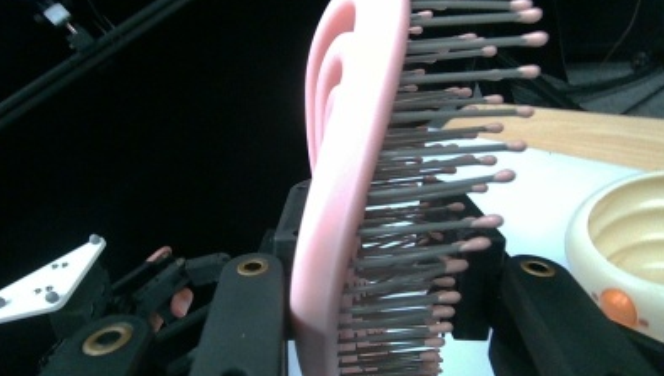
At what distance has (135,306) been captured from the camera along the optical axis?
0.288 m

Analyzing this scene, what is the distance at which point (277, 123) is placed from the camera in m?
1.147

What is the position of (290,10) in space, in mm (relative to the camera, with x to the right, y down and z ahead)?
(-119, -511, 1059)

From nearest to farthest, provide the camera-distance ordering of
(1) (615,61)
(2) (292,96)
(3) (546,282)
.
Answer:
(3) (546,282) → (2) (292,96) → (1) (615,61)

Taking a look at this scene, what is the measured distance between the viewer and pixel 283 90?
44.35 inches

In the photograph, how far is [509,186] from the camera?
1.292ft

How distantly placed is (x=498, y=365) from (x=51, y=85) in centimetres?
106.9

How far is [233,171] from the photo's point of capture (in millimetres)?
1123

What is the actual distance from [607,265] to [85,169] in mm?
1073

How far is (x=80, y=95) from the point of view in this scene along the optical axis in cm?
87.5

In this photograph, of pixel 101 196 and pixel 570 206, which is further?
pixel 101 196

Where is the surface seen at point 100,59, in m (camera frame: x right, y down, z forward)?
(-0.546, -0.302, 0.865)

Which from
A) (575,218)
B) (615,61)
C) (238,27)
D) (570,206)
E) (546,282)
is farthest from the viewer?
(615,61)

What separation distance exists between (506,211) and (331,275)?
35.8 cm

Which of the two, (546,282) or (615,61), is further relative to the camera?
(615,61)

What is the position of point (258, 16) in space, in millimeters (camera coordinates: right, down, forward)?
(-204, -479, 1022)

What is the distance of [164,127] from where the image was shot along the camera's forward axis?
0.993 m

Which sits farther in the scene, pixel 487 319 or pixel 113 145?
pixel 113 145

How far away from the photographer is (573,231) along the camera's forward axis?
0.708ft

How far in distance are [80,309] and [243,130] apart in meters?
0.898

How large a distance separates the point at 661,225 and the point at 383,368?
10.01 inches

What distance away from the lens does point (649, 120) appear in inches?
15.27

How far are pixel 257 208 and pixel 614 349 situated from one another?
1.180 metres
